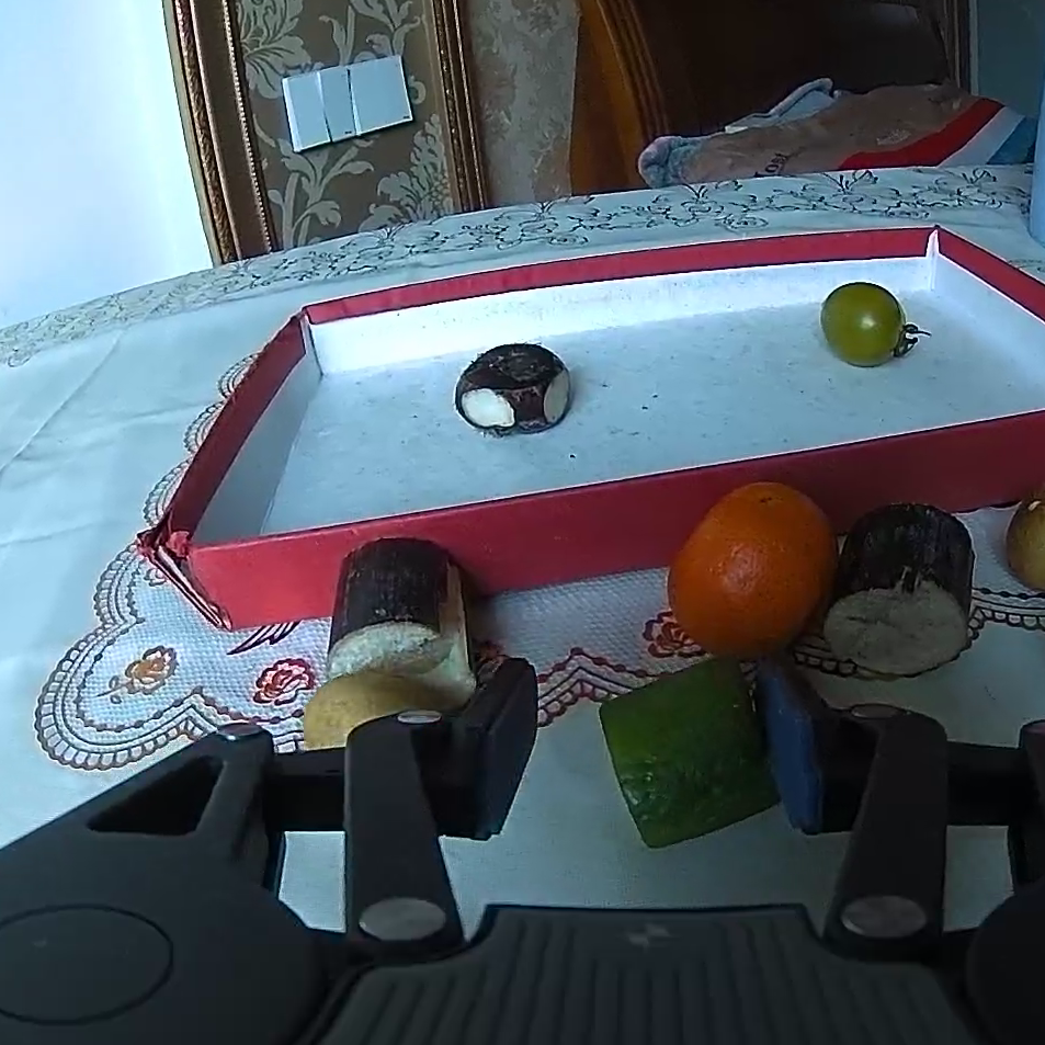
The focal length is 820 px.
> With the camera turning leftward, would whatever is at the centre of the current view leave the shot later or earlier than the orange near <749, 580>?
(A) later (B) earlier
(A)
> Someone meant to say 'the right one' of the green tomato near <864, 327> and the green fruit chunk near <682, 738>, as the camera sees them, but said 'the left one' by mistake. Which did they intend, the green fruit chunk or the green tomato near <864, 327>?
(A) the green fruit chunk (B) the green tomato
(B)
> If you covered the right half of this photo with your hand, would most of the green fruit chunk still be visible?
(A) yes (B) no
(B)
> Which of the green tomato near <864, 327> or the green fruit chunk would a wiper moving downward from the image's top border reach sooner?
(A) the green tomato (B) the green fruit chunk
(A)
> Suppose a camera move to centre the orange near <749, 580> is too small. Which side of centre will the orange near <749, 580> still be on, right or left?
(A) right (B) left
(A)
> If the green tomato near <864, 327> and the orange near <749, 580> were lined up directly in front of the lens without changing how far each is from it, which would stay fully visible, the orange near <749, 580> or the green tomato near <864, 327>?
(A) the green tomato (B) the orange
(B)
